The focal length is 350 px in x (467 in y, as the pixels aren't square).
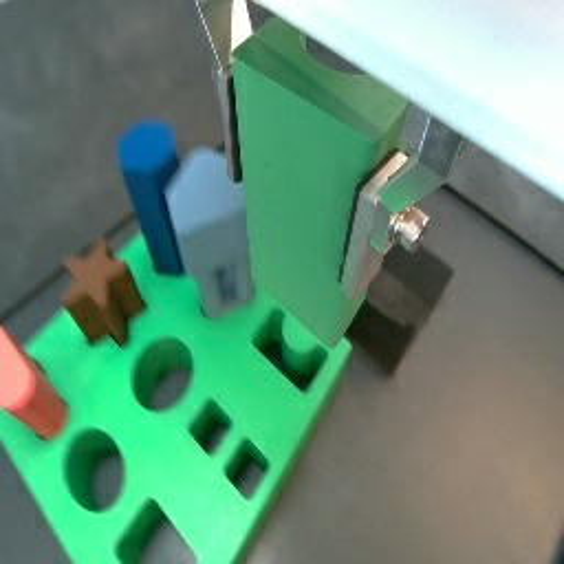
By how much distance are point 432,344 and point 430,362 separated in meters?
0.02

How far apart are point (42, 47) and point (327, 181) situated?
40.6 cm

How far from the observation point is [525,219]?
0.41 meters

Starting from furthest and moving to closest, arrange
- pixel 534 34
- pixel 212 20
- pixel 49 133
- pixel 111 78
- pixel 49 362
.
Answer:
pixel 111 78 → pixel 49 133 → pixel 49 362 → pixel 212 20 → pixel 534 34

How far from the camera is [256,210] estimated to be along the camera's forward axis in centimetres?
17.8

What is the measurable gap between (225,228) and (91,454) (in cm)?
19.7

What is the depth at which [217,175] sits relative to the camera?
25.8 cm

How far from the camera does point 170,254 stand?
321 millimetres

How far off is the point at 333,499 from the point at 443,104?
287 mm

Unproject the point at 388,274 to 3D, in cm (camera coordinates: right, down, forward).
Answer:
(13.0, -0.9, 39.6)

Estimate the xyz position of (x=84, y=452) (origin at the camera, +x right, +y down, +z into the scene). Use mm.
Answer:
(-162, 107, 290)

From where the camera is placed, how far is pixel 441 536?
286 millimetres

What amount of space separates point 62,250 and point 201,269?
234mm

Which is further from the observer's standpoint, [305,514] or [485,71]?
[305,514]

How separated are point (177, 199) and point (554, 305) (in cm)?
41.4

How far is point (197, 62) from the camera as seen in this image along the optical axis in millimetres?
470

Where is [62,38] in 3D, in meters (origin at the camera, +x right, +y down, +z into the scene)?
(-0.241, -0.210, 0.388)

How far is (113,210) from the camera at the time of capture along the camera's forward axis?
425 mm

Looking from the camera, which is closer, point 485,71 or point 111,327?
point 485,71

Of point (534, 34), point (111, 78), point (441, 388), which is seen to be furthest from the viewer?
point (111, 78)

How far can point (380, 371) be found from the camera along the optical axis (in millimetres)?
352

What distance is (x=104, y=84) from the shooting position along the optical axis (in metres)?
0.41

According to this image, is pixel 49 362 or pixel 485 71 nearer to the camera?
pixel 485 71
